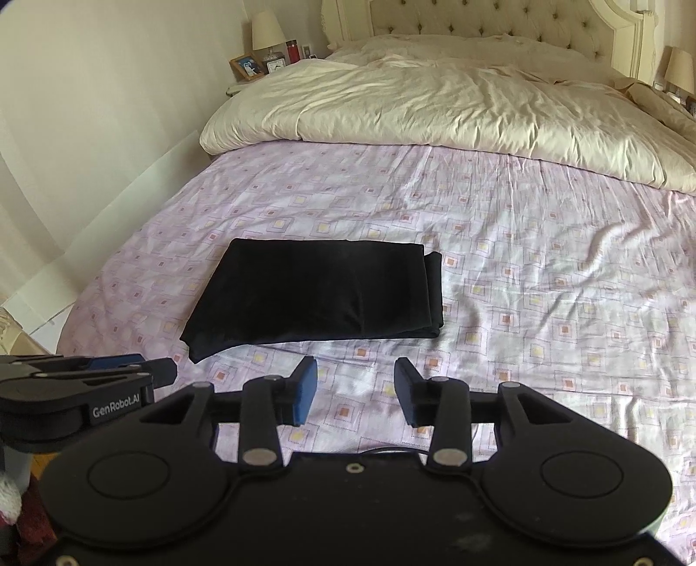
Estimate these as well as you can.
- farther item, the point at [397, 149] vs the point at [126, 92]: The point at [126, 92]
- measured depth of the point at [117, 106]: 98.0 cm
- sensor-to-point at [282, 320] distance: 40.2 cm
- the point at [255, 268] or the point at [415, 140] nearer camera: The point at [255, 268]
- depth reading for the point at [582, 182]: 57.2 cm
